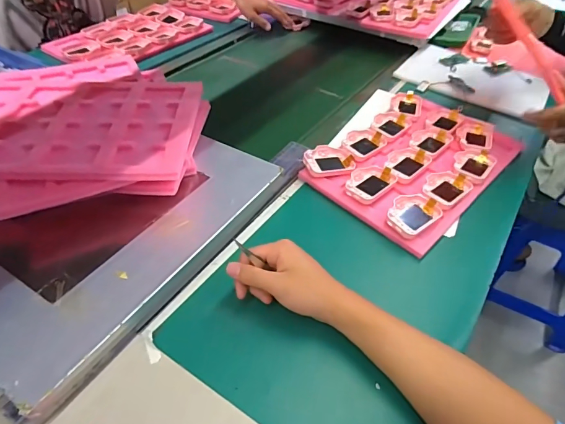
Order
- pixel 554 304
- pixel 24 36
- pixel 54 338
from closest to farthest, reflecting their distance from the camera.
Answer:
pixel 54 338 → pixel 24 36 → pixel 554 304

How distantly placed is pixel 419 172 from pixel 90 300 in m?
0.503

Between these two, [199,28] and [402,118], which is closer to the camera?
[402,118]

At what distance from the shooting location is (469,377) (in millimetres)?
355

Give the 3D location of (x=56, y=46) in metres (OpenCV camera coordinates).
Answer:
(-0.551, -0.404, 0.948)

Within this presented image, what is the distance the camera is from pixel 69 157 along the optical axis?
1.647 ft

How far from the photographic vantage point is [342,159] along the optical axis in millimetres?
657

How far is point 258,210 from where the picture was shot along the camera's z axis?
0.582 metres

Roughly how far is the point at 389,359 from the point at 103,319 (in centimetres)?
29.8

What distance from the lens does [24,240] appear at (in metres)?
0.515

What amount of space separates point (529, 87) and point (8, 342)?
103.3cm

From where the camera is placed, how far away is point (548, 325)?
1186mm

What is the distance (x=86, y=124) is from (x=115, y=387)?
1.164 ft

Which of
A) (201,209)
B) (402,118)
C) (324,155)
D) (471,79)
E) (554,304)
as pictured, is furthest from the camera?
(554,304)

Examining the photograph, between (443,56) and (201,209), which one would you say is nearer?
(201,209)

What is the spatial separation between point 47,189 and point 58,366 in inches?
8.46

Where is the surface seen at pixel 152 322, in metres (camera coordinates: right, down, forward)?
(-0.153, 0.129, 0.457)

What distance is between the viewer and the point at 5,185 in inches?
18.70

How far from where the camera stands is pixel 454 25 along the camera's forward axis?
3.589 ft

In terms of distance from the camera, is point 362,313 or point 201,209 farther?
point 201,209

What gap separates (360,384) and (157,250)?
28.0 cm

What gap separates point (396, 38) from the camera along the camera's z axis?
0.986 metres

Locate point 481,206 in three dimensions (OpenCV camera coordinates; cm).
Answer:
(30.9, -0.9, 60.5)
